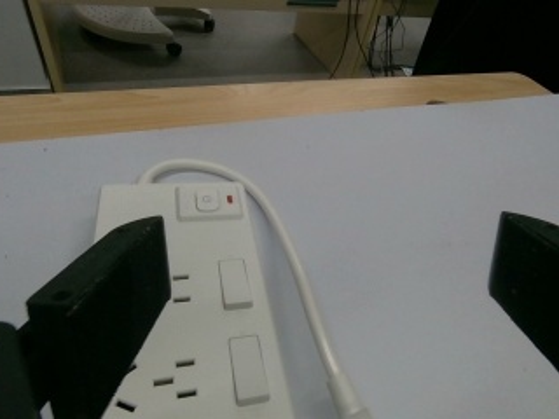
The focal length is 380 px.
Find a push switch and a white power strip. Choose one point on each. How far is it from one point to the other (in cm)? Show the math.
Push switch: pixel (247, 362), depth ≈ 16.7 cm
White power strip: pixel (208, 370), depth ≈ 16.3 cm
Offset across the image ≈ 1.6 cm
Depth offset = 16.7 - 16.3 = 0.4 cm
Distance = √(offset across the image² + depth offset²) = √(1.6² + 0.4²) = 1.6 cm
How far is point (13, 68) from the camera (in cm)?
114.3
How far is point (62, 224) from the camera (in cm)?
22.9
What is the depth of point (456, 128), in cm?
40.4
